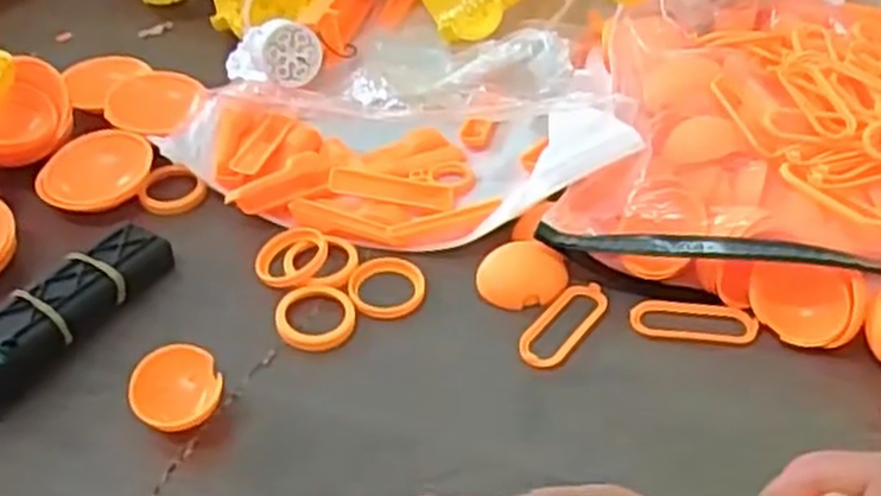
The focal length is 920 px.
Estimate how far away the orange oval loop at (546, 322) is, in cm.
41.3
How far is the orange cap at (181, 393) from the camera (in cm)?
37.4
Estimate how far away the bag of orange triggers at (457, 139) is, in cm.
50.9
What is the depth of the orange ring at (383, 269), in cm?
43.0
